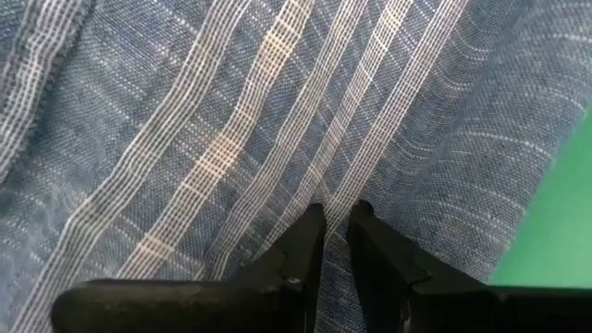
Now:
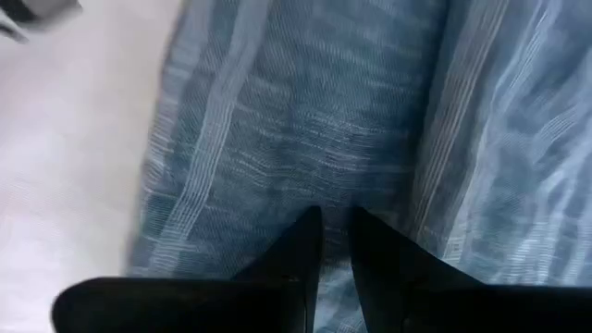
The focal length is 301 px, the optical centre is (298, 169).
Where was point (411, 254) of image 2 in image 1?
on the gripper
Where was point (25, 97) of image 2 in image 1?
out of view
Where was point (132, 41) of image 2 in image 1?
out of view
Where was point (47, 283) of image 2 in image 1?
out of view
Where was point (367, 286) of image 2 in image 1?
on the gripper
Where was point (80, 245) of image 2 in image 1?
out of view
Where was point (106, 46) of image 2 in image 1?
out of view
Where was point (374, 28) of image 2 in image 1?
out of view
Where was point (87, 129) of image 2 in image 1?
out of view
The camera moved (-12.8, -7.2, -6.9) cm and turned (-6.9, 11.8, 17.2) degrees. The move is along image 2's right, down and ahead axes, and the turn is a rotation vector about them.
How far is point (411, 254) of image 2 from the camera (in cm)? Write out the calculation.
Match in image 1: it moves with the camera, so can't triangulate
Estimated depth ~ 6.9 cm
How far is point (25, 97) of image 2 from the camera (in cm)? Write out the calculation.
Match in image 1: out of view, so can't triangulate
Estimated depth ~ 11.5 cm
